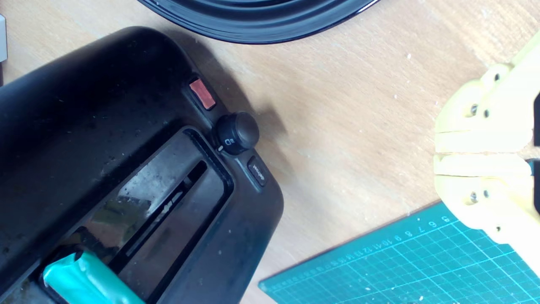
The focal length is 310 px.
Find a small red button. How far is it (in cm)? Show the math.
Location: (197, 87)
Edges: (194, 81), (211, 107)
Span in the image = √((211 − 194)² + (107 − 81)²) = 31 px
Physical span ≈ 2.6 cm
Depth = focal length × physical span ÷ span in the image = 310 × 2.6 ÷ 31 = 26.0 cm
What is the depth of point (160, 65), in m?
0.257
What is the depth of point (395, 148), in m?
0.290
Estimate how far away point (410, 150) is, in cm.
28.6
